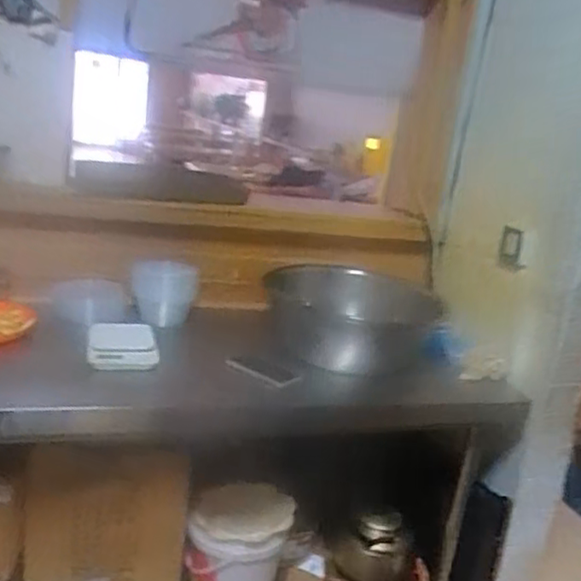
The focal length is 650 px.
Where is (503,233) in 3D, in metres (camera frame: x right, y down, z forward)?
(0.574, -0.154, 1.730)

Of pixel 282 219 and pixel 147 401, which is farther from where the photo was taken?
pixel 282 219

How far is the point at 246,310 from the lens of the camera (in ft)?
6.093

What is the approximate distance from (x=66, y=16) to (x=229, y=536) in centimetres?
130.0

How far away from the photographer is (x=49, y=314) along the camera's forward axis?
1.563 meters

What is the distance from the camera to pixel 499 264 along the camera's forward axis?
69.57 inches

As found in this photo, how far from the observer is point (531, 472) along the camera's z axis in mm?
1622

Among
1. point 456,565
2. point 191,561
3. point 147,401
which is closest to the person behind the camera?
point 147,401

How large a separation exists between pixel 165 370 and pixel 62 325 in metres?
0.309

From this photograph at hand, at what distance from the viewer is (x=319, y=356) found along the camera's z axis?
1703 mm

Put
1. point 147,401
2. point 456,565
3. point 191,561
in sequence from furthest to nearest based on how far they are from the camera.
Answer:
point 456,565
point 191,561
point 147,401

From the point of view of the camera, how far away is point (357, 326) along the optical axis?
1.633 metres

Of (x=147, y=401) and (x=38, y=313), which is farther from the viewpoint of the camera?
(x=38, y=313)

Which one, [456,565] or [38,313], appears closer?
[38,313]

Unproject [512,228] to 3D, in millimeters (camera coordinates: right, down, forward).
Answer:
(584, -164, 1693)

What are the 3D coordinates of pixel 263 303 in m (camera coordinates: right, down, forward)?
(-0.076, 0.036, 1.806)

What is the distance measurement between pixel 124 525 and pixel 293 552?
1.742 ft

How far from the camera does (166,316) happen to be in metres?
1.732

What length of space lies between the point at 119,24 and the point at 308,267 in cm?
81.0

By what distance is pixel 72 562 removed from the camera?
1.459m

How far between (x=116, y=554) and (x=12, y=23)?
4.112 ft

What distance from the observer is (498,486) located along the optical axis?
1652 millimetres

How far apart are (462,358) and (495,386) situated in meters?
0.120
